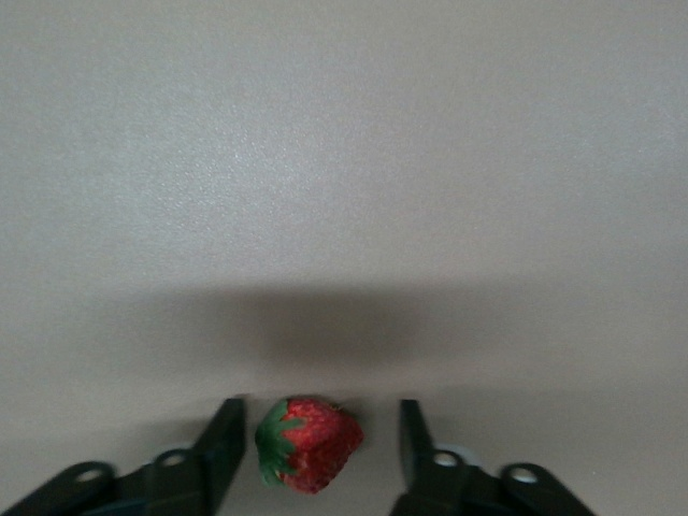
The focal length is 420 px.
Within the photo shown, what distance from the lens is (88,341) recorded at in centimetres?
14.6

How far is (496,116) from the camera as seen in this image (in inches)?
6.36

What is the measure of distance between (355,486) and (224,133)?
0.465ft

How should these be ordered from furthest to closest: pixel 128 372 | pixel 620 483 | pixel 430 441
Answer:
pixel 620 483 > pixel 128 372 > pixel 430 441

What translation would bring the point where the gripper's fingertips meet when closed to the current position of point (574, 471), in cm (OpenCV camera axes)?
(10.5, 2.5, 0.9)

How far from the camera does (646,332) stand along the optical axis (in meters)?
0.17

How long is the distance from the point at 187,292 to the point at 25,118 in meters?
0.08

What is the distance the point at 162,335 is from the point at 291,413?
0.05 meters

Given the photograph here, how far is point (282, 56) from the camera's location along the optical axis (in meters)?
0.15

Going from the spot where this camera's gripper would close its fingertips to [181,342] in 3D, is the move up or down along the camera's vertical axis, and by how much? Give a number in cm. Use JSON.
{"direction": "up", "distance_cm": 3.3}

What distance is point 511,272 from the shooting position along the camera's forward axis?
165 millimetres

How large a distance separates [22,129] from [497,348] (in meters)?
0.19

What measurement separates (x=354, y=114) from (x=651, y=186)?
12.7cm

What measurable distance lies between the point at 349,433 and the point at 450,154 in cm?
11.1

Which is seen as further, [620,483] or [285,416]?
[620,483]

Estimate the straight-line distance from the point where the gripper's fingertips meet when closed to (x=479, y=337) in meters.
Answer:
0.07

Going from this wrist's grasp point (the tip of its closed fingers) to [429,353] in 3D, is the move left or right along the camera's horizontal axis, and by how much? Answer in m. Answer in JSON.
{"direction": "right", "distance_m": 0.042}

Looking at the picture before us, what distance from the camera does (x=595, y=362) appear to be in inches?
6.76

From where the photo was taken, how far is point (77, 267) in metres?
0.14

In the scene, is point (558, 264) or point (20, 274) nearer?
point (20, 274)

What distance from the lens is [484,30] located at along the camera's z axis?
0.16 m

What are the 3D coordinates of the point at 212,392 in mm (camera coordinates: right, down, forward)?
(-50, 48, 152)

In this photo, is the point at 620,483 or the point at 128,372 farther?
the point at 620,483

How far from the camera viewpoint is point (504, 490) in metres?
0.10

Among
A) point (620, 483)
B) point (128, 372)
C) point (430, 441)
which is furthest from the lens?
point (620, 483)

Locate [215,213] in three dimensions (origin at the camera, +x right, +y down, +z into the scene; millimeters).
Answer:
(-47, -18, 150)

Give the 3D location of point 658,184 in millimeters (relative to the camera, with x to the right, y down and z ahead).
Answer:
(129, -32, 171)
